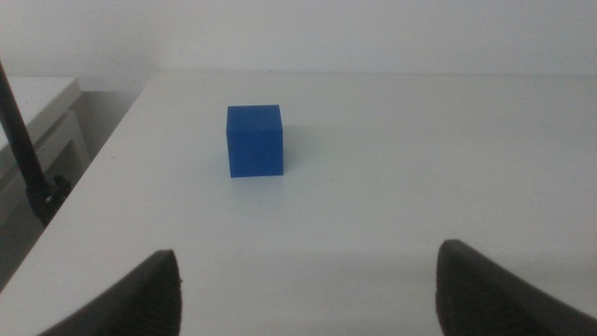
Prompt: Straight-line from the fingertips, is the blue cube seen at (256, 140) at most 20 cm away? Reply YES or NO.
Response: NO

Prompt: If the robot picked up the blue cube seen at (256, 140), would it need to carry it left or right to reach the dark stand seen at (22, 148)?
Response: left

